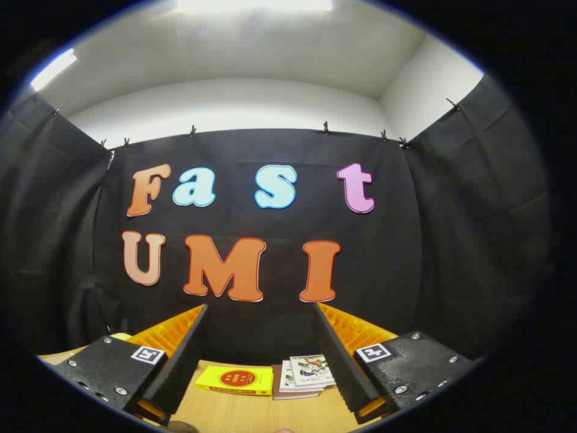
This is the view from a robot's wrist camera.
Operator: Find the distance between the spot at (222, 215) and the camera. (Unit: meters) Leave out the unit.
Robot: 0.850
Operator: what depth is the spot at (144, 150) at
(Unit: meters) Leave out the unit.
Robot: 0.979
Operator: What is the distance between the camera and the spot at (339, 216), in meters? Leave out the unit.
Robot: 0.867
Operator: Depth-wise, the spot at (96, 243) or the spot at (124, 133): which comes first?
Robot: spot at (96, 243)
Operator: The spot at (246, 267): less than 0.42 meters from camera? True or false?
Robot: False.
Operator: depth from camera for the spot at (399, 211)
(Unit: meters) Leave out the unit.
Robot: 0.882
